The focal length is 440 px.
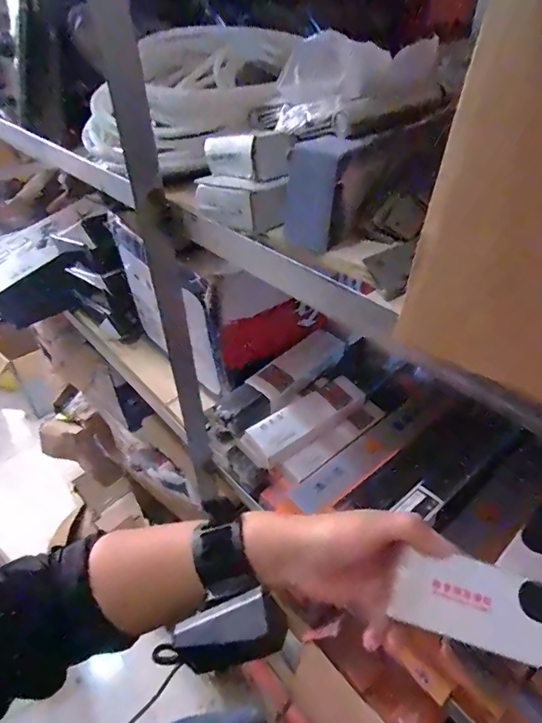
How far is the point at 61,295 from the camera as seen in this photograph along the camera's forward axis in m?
0.806

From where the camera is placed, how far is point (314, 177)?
293 mm

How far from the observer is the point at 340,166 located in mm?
271

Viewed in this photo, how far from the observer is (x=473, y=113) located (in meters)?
0.153

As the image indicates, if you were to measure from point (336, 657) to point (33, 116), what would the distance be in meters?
0.874

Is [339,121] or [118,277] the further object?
[118,277]

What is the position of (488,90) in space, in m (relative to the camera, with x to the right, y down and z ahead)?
(0.072, -0.090, 0.148)

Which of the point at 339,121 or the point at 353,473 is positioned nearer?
the point at 339,121

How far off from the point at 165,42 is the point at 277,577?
0.514 meters

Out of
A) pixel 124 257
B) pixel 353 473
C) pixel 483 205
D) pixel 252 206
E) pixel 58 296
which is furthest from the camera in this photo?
pixel 58 296

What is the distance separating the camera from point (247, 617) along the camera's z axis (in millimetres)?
271

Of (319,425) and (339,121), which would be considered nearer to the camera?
(339,121)

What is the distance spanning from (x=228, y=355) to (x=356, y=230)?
0.986 ft

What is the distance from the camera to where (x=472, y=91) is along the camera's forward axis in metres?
0.149

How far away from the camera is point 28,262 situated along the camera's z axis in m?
0.781

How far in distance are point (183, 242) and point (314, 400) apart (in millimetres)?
242

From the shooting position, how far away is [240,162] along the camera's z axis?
32.2 cm

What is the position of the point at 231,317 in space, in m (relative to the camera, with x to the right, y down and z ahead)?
(-0.047, -0.053, 0.526)

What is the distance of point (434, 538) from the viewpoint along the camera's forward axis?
26.8 centimetres

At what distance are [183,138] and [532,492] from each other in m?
0.426

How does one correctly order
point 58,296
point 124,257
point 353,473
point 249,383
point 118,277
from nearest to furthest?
point 353,473
point 249,383
point 124,257
point 118,277
point 58,296

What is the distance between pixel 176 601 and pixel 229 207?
0.974 ft

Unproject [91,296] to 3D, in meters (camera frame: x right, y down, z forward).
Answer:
(-0.338, -0.122, 0.840)
